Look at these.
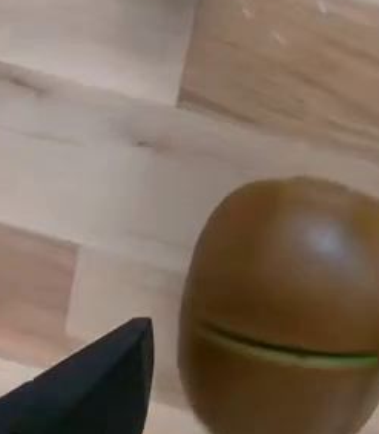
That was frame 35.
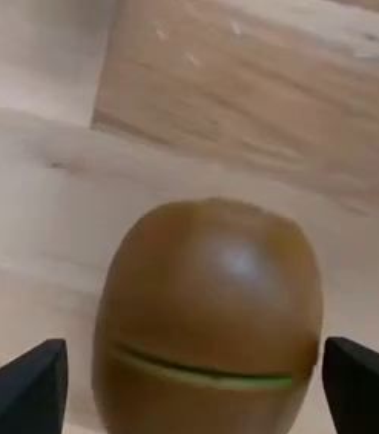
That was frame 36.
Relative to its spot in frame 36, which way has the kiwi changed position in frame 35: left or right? Right
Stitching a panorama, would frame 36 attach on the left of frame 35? No
